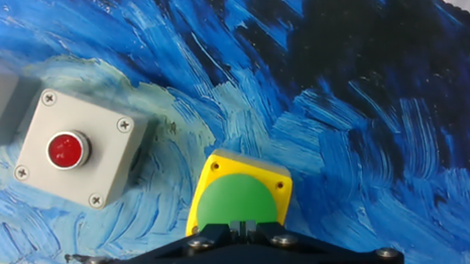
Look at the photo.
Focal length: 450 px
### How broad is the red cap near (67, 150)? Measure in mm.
Maybe 24 millimetres.

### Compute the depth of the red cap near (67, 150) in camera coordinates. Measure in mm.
I'd estimate 329 millimetres.

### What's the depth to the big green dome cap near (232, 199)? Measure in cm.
About 33.7 centimetres from the camera.

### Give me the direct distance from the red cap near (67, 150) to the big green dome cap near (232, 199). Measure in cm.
Looks like 12.5 centimetres.

